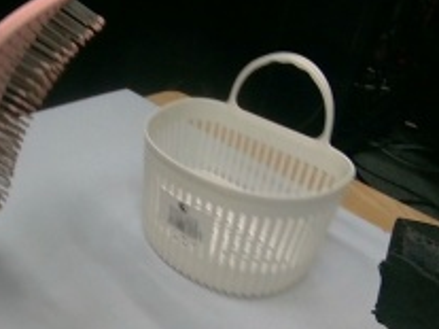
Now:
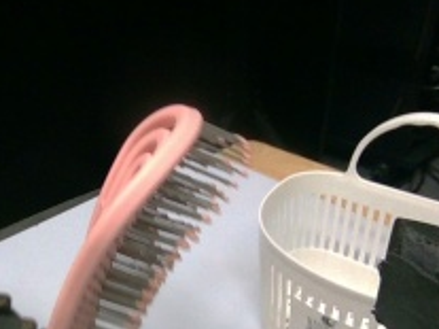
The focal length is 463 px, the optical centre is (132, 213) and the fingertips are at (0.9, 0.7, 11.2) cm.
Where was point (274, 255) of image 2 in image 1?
[151, 154]
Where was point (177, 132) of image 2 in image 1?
out of view
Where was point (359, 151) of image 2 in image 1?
[238, 84]
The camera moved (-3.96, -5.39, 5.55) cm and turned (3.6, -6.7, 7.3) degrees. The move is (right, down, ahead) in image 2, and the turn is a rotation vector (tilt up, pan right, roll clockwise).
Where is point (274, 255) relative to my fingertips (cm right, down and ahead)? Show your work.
In image 1: (151, 154)
Lens distortion: small
Corrected for the turn = (151, 154) rotated by (-3.6, 6.7, -7.3) degrees = (199, 177)
Disparity in y = 177 - 255 = -78 px
Pixels from centre = 177 - 213 = -36 px
Depth = (focal length * move down - pixels from centre * move ahead) / disparity = (463 * (-5.39) - (-36) * 5.55) / (-78) = (-2495.57 - (-199.8)) / (-78) = -2295.77 / (-78) = 29.4 cm
Right of the camera = (x - centre x) * depth / focal length = (274 - 132) * 29.4 / 463 = 9.0 cm
Down from the camera = (y - centre y) * depth / focal length = (255 - 213) * 29.4 / 463 = 2.7 cm
From the fingertips = (right, down, depth) - fingertips = (9.0, 2.7, 29.4) - (0.9, 0.7, 11.2) = (8.1, 2.0, 18.2) cm
Between the fingers? no
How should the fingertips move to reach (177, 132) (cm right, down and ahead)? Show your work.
In image 1: out of view, so can't triangulate
Depth: about 13.9 cm
Right of the camera = (x - centre x) * depth / focal length = (177 - 132) * 13.9 / 463 = 1.4 cm
Down from the camera = (y - centre y) * depth / focal length = (132 - 213) * 13.9 / 463 = -2.4 cm
From the fingertips = (right, down, depth) - fingertips = (1.4, -2.4, 13.9) - (0.9, 0.7, 11.2) = (0.5, -3.1, 2.7) cm
Between the fingers? no
